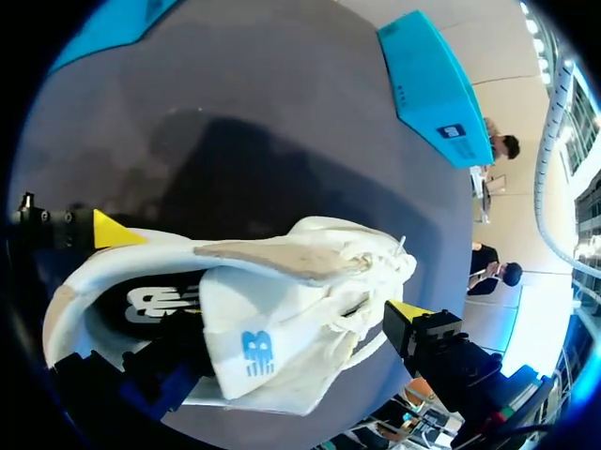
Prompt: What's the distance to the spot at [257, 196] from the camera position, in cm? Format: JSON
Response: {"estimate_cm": 16.3}

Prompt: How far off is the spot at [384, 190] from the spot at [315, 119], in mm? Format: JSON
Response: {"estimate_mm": 134}

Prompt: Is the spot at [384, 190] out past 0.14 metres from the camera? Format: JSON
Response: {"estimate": true}

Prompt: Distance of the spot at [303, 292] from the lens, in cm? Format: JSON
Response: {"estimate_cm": 8.7}

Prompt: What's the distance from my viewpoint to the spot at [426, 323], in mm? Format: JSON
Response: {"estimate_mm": 66}

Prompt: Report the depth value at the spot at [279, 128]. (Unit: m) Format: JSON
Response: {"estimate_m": 0.170}

